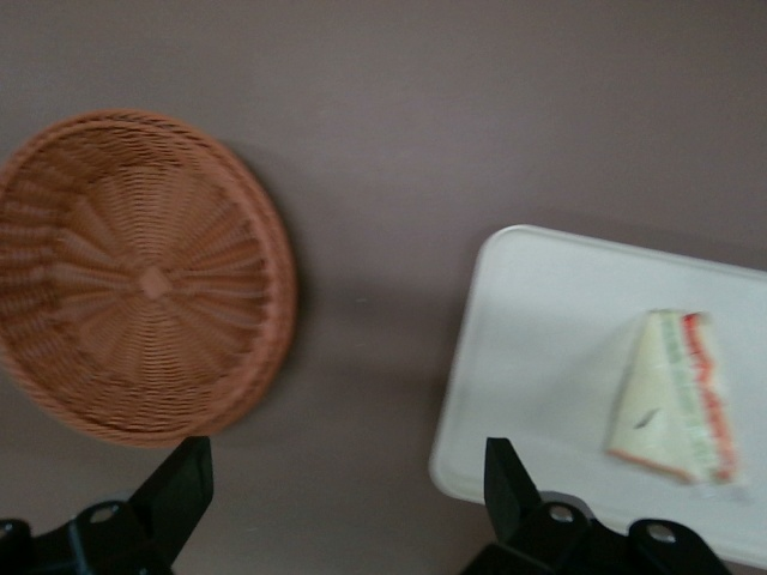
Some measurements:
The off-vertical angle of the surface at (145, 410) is 30°.
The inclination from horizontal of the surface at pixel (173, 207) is 1°.
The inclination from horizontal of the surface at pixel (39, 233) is 49°.
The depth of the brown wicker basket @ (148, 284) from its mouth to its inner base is 4.5 cm.
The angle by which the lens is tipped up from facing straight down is 10°.
